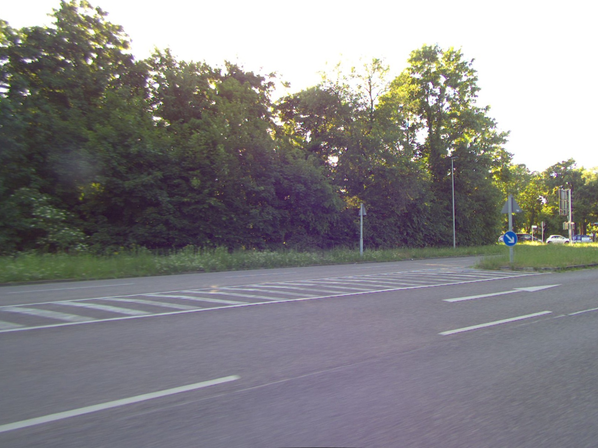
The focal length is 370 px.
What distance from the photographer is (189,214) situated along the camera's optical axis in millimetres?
22608

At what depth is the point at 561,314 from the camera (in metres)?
6.23

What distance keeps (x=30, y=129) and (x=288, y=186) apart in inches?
610

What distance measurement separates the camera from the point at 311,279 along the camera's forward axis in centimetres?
1085

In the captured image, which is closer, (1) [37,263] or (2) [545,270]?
(2) [545,270]

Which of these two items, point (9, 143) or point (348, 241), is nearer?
point (9, 143)

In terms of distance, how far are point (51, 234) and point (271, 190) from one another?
11.9 metres

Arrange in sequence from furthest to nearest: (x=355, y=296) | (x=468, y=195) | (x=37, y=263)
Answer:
(x=468, y=195) → (x=37, y=263) → (x=355, y=296)

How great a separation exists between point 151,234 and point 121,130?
5763 mm

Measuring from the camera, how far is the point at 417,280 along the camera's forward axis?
10.4m

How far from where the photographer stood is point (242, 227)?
23918 mm

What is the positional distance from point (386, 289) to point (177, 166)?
17129 millimetres

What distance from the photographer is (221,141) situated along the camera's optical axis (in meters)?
23.3

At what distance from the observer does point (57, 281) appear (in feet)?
44.5

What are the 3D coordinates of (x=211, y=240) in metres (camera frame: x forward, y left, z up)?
(22.96, 5.32, -0.98)

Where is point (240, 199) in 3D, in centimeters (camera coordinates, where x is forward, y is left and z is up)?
(2356, 367, 146)

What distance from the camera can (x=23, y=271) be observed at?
1384 cm

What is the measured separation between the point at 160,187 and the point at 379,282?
644 inches

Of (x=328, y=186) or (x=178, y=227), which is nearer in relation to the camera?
(x=178, y=227)

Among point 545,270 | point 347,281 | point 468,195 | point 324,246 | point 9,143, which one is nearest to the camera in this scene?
point 347,281

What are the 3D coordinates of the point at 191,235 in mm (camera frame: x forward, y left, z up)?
(22654, 6454, -644)

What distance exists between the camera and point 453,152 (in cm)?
3624

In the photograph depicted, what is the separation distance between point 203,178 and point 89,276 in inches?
379
